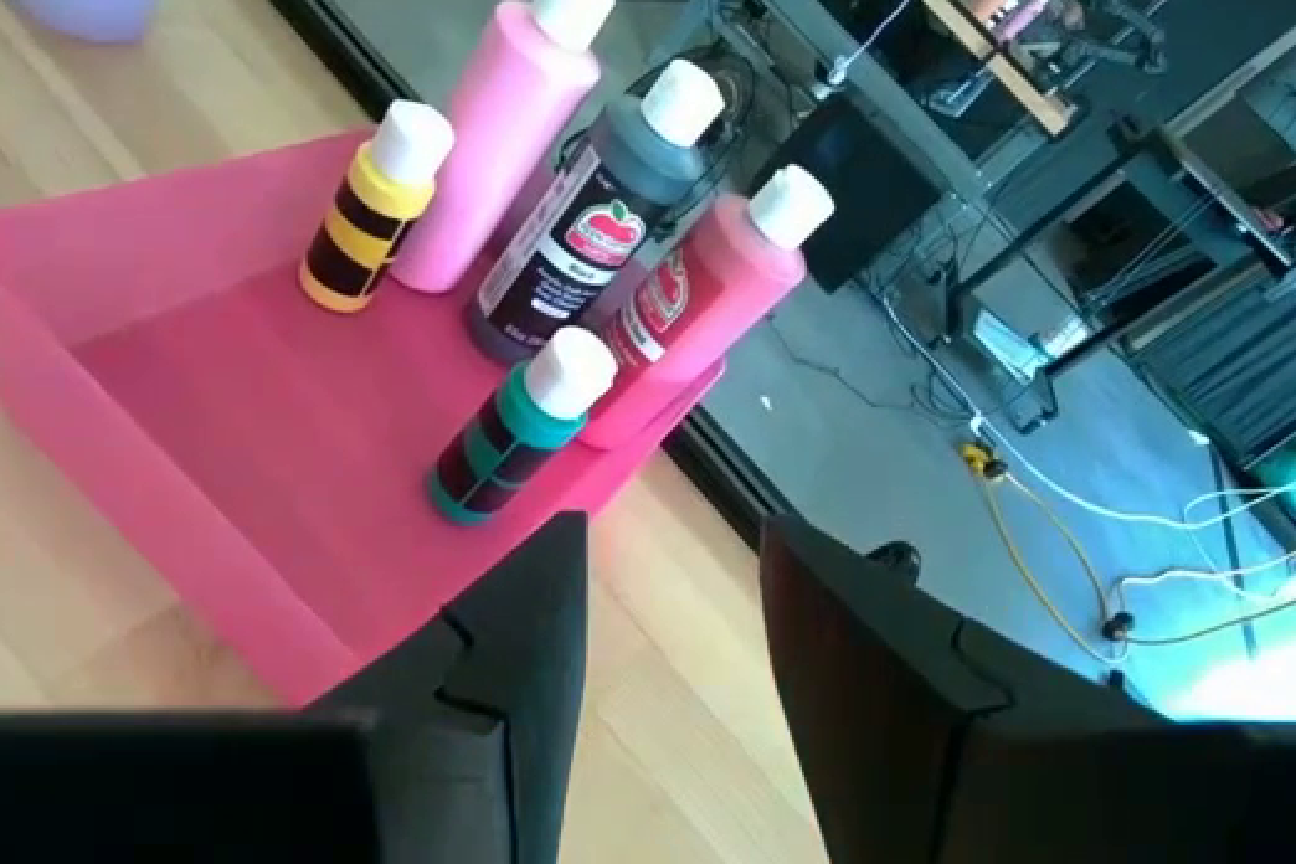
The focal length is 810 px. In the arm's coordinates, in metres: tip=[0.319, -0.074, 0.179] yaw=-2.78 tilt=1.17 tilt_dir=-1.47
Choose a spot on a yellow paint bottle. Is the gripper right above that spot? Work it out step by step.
Yellow paint bottle: at (388, 189)
Spot straight below the gripper: (285, 861)
Error right in the image ≈ -0.040 m, ignoring height (the point only appears right of the landing spot because of the viewpoint)
Error up in the image ≈ 0.219 m
Image right, in the arm's axes = (cos(yaw), sin(yaw)) = (cos(-2.78), sin(-2.78)) = (-0.935, -0.354)
Image up, in the arm's axes = (-sin(yaw), cos(yaw)) = (0.354, -0.935)
Move = error right * image right + error up * image up = -0.040 * (-0.935, -0.354) + 0.219 * (0.354, -0.935) = (0.115, -0.191) m
New position = tip + move = (0.319, -0.074) + (0.115, -0.191) = (0.434, -0.265) m
Length of the move = sqrt(0.115^2 + (-0.191)^2) = 0.223 m
Lined up (within 0.02 m)? 0.223 >= 0.02, so no
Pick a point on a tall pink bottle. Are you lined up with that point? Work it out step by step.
Tall pink bottle: at (530, 73)
Spot straight below the gripper: (285, 861)
Error right in the image ≈ -0.009 m, ignoring height (the point only appears right of the landing spot because of the viewpoint)
Error up in the image ≈ 0.254 m
Image right, in the arm's axes = (cos(yaw), sin(yaw)) = (cos(-2.78), sin(-2.78)) = (-0.935, -0.354)
Image up, in the arm's axes = (-sin(yaw), cos(yaw)) = (0.354, -0.935)
Move = error right * image right + error up * image up = -0.009 * (-0.935, -0.354) + 0.254 * (0.354, -0.935) = (0.098, -0.234) m
New position = tip + move = (0.319, -0.074) + (0.098, -0.234) = (0.417, -0.308) m
Length of the move = sqrt(0.098^2 + (-0.234)^2) = 0.254 m
Lined up (within 0.02 m)? 0.254 >= 0.02, so no
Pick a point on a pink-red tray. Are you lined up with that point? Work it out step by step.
Pink-red tray: at (244, 415)
Spot straight below the gripper: (285, 861)
Error right in the image ≈ -0.056 m
Error up in the image ≈ 0.148 m
Image right, in the arm's axes = (cos(yaw), sin(yaw)) = (cos(-2.78), sin(-2.78)) = (-0.935, -0.354)
Image up, in the arm's axes = (-sin(yaw), cos(yaw)) = (0.354, -0.935)
Move = error right * image right + error up * image up = -0.056 * (-0.935, -0.354) + 0.148 * (0.354, -0.935) = (0.105, -0.119) m
New position = tip + move = (0.319, -0.074) + (0.105, -0.119) = (0.424, -0.193) m
Length of the move = sqrt(0.105^2 + (-0.119)^2) = 0.159 m
Lined up (within 0.02 m)? 0.159 >= 0.02, so no
